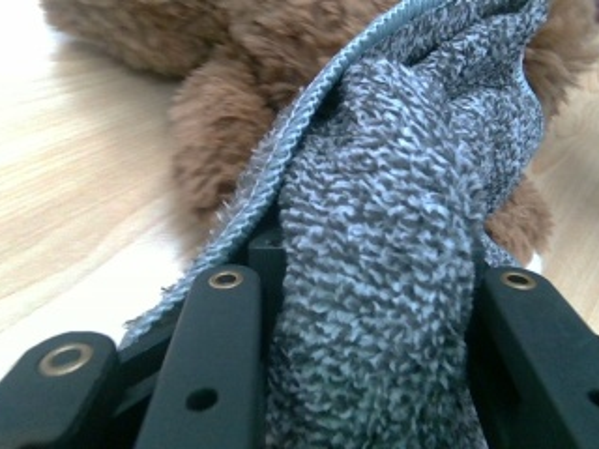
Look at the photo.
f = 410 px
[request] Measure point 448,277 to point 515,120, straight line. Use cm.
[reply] I get 6.9cm.
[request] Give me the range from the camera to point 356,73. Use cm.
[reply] It's roughly 9.1cm from the lens.
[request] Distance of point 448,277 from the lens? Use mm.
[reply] I'd estimate 72mm.
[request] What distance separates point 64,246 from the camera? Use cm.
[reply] Approximately 17.7cm.
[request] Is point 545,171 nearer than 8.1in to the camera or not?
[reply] No.
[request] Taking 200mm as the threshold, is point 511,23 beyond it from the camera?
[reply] No.
